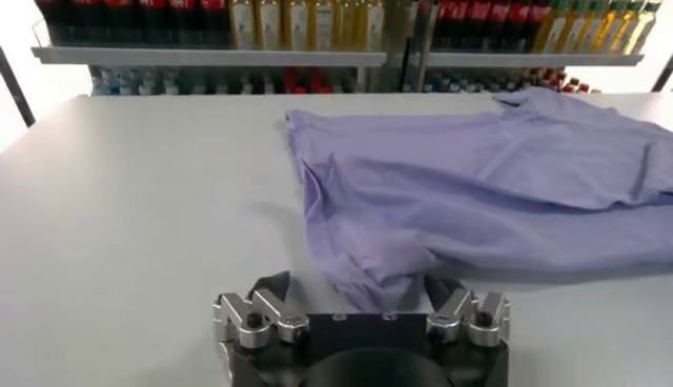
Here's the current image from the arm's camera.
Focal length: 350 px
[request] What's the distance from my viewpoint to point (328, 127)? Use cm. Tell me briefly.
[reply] The photo places point (328, 127) at a depth of 42.3 centimetres.
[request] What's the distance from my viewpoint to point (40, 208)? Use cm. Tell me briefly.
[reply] The photo places point (40, 208) at a depth of 27.5 centimetres.
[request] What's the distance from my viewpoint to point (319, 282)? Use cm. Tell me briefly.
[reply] The photo places point (319, 282) at a depth of 23.7 centimetres.
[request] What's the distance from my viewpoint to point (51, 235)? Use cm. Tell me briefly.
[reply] The photo places point (51, 235) at a depth of 25.3 centimetres.
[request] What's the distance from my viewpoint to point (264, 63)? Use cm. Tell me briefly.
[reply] The photo places point (264, 63) at a depth of 94.9 centimetres.
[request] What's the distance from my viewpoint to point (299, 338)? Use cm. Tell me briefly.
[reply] The photo places point (299, 338) at a depth of 16.4 centimetres.
